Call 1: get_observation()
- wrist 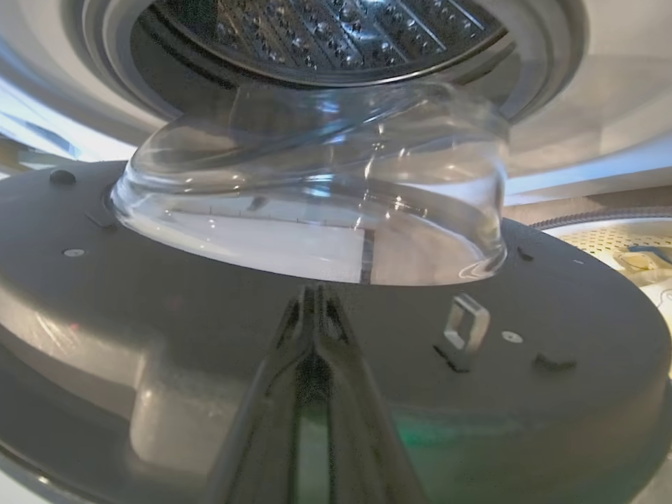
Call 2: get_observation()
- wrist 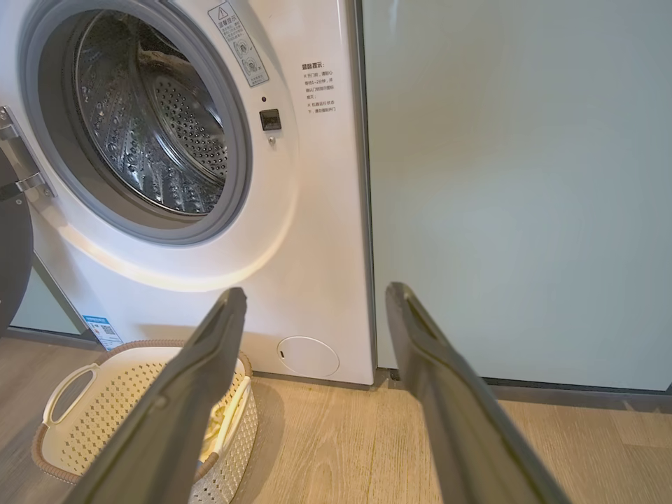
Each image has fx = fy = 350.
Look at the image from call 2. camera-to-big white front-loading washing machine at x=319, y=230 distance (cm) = 43.2
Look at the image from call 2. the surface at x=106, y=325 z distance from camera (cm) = 66.5
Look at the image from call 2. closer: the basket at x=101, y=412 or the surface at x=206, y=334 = surface at x=206, y=334
